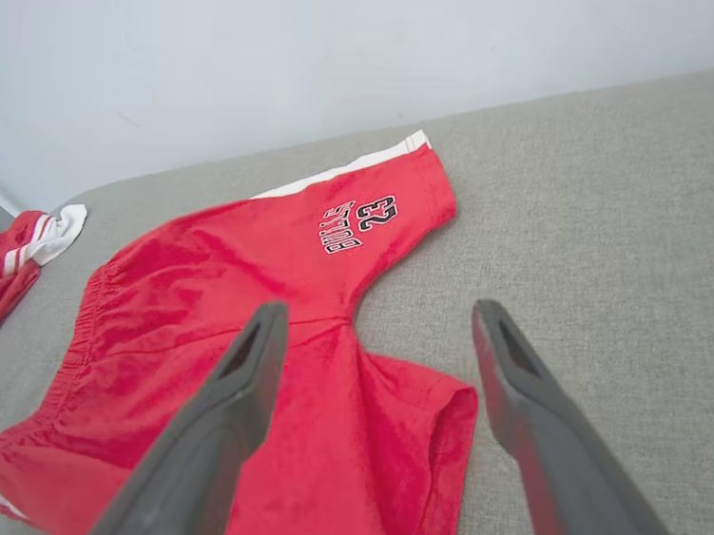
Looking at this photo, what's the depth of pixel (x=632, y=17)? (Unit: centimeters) 43.8 centimeters
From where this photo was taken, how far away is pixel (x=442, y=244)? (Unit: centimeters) 30.1 centimeters
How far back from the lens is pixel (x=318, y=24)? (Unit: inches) 21.6 inches
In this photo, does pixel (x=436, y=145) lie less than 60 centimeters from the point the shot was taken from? Yep
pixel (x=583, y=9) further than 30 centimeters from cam Yep
